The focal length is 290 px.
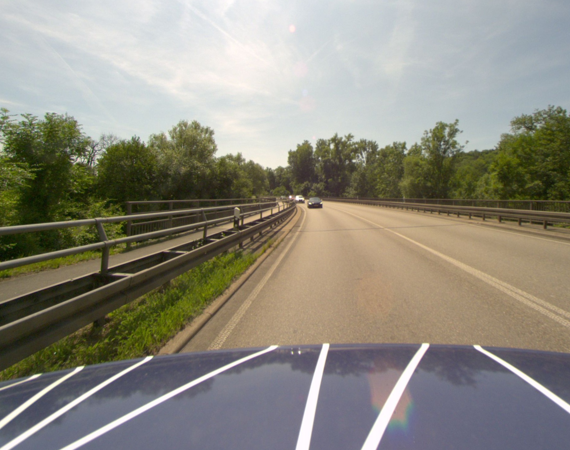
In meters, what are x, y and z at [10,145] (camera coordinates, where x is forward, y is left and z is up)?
(9.83, 7.97, 2.42)

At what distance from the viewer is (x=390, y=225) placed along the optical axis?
14.6m

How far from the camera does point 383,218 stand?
18133 mm

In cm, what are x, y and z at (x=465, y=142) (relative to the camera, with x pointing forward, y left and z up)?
(2933, -2012, 905)

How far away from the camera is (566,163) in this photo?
21407 mm

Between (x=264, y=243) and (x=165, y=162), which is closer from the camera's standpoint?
(x=264, y=243)

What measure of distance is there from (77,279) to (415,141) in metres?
56.2

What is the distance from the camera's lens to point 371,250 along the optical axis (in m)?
8.50

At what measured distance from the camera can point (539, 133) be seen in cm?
2379

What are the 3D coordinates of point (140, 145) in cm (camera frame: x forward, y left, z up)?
(3701, 1670, 961)

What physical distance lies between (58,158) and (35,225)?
2175 millimetres

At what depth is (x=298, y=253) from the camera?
8987 millimetres

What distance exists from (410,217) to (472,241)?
953 cm

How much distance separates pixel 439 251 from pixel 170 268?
22.0 feet

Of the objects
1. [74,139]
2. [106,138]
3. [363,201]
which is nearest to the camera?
[74,139]

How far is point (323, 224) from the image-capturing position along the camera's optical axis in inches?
661

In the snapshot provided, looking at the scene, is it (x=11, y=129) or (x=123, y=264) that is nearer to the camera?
(x=123, y=264)

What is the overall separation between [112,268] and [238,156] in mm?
73589

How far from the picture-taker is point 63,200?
1070 cm

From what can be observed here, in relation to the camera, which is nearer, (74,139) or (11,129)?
(11,129)

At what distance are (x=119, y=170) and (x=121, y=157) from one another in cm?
148

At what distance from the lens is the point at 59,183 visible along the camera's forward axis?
10605 mm

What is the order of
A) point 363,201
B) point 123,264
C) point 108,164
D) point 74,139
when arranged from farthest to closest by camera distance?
point 363,201
point 108,164
point 74,139
point 123,264
